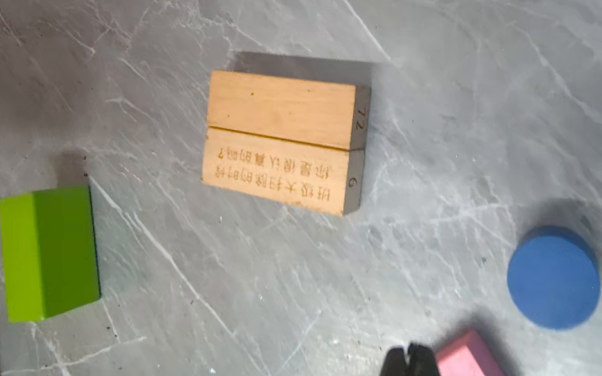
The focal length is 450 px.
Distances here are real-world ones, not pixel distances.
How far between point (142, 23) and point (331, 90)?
5.22 inches

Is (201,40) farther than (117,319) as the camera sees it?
No

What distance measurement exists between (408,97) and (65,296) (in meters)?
0.208

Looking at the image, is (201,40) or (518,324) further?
(201,40)

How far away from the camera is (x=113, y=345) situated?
0.292 metres

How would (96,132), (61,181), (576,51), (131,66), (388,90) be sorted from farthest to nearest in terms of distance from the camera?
1. (61,181)
2. (96,132)
3. (131,66)
4. (388,90)
5. (576,51)

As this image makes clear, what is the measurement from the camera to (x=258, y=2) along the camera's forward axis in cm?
21.5

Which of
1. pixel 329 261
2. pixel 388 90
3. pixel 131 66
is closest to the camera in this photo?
pixel 388 90

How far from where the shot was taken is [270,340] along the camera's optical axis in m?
0.229

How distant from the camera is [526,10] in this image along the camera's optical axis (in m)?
0.146

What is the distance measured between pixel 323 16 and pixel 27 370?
279mm

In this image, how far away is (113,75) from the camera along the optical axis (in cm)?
27.5

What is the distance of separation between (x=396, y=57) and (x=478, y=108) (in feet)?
0.133

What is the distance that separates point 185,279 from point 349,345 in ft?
0.312

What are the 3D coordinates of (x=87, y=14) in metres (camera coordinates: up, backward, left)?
(0.096, -0.283, 0.119)

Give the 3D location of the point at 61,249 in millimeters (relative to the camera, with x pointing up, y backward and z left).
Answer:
(-27, -279, 120)

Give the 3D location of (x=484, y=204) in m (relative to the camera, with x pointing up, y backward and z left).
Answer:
(-0.007, -0.164, -0.071)

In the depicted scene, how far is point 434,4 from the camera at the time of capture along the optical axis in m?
0.166

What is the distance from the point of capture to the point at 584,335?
0.149m

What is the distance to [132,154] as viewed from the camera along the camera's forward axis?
10.68 inches

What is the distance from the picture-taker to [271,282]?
8.89 inches

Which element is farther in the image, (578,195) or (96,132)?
(96,132)

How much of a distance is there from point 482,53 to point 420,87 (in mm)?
28
